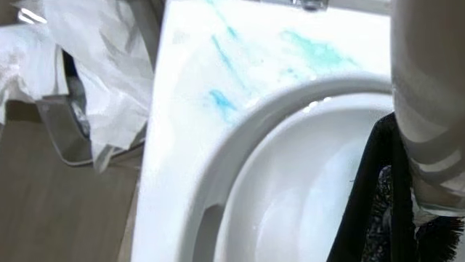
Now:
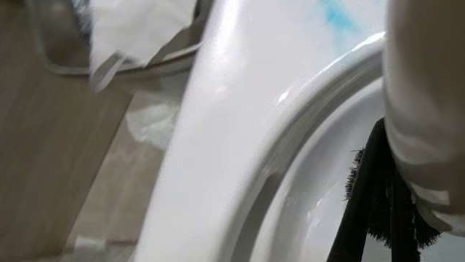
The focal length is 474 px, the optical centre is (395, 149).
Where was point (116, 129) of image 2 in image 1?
[131, 198]
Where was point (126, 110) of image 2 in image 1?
[136, 181]
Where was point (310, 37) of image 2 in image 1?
[209, 116]
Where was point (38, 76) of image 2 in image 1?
[63, 168]
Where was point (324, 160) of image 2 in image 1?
[254, 189]
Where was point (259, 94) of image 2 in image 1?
[185, 157]
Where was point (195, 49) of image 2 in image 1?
hidden
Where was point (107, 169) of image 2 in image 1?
[130, 230]
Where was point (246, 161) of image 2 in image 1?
[185, 199]
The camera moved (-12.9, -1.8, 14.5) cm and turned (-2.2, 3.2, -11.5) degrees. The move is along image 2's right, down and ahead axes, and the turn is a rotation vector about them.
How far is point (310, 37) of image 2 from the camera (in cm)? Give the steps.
Match in image 1: (209, 116)
Lens distortion: small
Without the rotation = (209, 116) rotated by (2.2, -3.2, 11.5) degrees = (189, 57)
Parallax in x = 189 - 310 = -121 px
Pixels from centre = 189 - 395 = -206 px
Depth = (focal length * move right - pixels from centre * move ahead) / parallax = (474 * (-12.9) - (-206) * 14.5) / (-121) = (-6114.6 - (-2987)) / (-121) = -3127.6 / (-121) = 25.8 cm
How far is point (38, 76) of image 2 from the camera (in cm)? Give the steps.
Match in image 1: (63, 168)
Lens distortion: too large to triangulate
Estimated depth: about 54.8 cm
